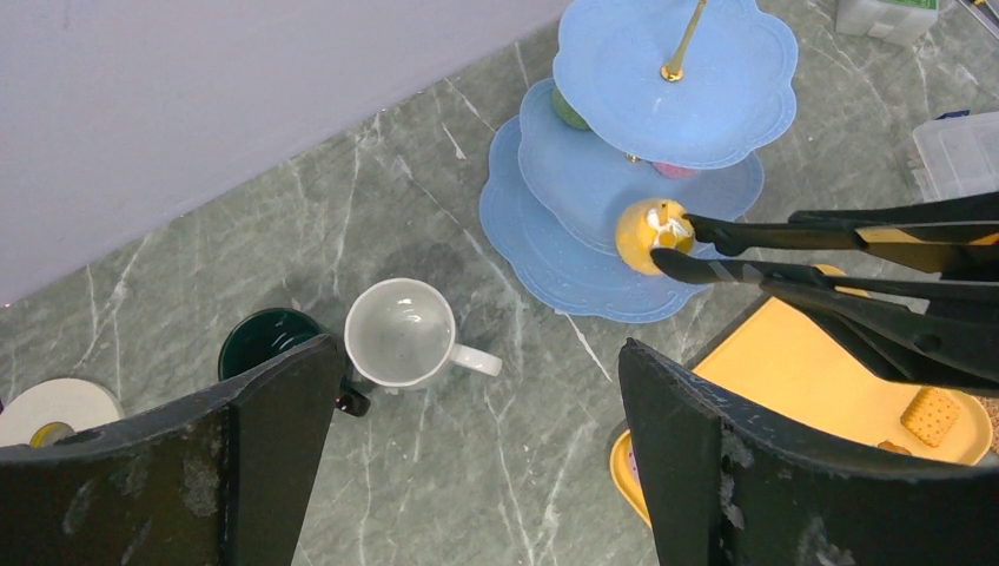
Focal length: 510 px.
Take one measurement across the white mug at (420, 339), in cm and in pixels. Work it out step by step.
Physical span ≈ 8.7 cm
Opposite edges: (410, 279), (429, 385)
Apparent span = √((429 − 410)² + (385 − 279)²) = 108 px
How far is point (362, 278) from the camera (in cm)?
50.8
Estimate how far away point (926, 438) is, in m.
0.461
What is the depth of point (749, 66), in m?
0.331
